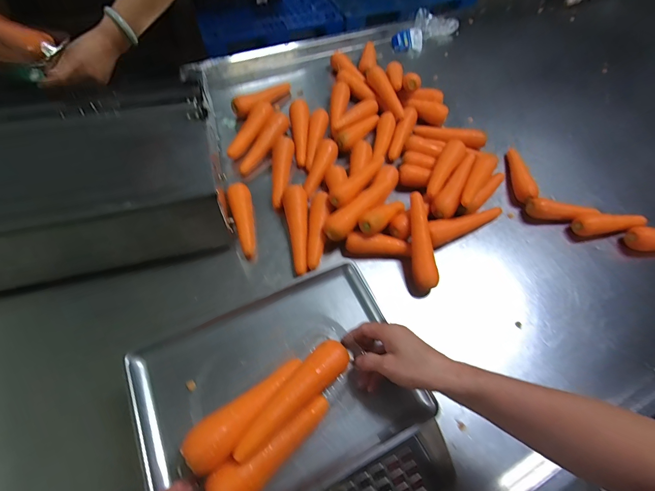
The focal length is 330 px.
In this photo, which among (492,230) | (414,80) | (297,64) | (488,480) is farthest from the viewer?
(297,64)

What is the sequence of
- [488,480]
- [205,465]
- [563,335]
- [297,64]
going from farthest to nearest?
1. [297,64]
2. [563,335]
3. [488,480]
4. [205,465]

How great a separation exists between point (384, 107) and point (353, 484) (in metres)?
0.77

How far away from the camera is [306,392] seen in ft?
1.23

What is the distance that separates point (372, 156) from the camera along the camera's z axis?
74.1 centimetres

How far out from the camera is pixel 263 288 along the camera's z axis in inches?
23.78

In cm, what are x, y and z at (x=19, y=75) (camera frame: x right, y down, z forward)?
(-77.8, -42.8, 82.8)

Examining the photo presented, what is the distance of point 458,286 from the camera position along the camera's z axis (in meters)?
0.64

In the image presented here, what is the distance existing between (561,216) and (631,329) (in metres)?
0.24

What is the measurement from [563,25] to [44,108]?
1456mm

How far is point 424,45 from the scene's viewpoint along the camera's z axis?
40.58 inches

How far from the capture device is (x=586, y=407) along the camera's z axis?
318 millimetres

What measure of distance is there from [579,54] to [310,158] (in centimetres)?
93.9

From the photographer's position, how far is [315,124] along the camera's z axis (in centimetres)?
77.6

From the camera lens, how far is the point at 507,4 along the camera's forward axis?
1.12m

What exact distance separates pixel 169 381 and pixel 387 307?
38.4cm

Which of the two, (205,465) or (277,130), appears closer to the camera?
(205,465)

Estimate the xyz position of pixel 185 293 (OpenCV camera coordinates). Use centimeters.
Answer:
(-25.8, 8.7, 59.6)

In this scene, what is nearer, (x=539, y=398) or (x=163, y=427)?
(x=539, y=398)

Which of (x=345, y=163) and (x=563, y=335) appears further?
(x=345, y=163)

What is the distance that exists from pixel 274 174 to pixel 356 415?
19.07 inches

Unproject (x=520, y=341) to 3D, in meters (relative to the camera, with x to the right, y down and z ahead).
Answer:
(0.342, 0.170, 0.579)

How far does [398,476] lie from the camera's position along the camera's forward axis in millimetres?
416
